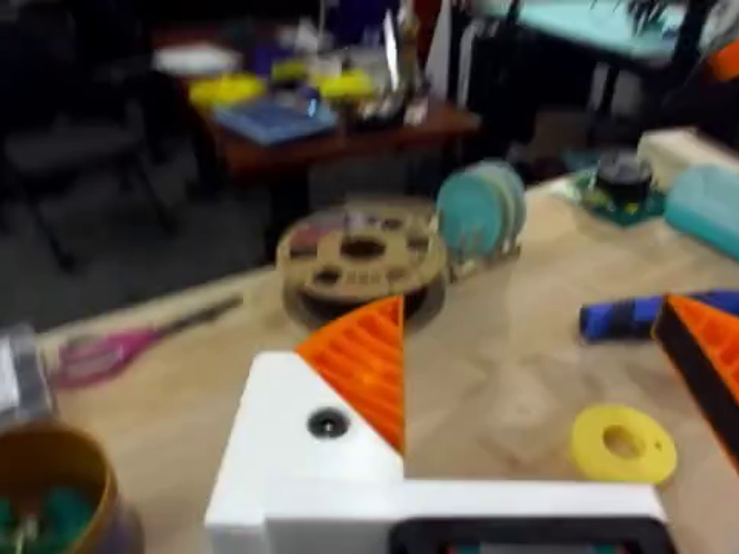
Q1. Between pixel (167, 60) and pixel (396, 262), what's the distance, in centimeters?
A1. Approx. 186.5cm

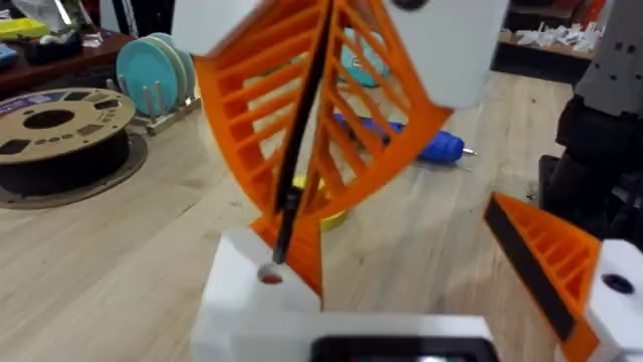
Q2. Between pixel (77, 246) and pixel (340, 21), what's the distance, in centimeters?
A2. Approx. 38.0cm

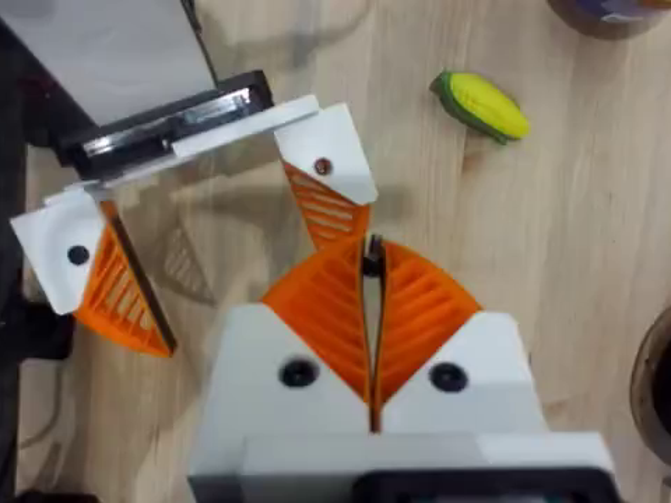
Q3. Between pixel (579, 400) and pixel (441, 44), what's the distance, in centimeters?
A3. Approx. 36.1cm

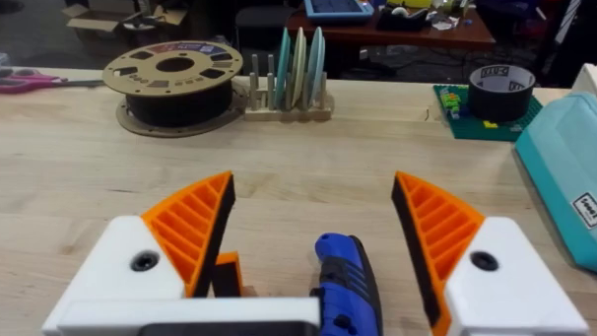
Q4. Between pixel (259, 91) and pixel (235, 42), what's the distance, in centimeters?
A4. Approx. 284.8cm

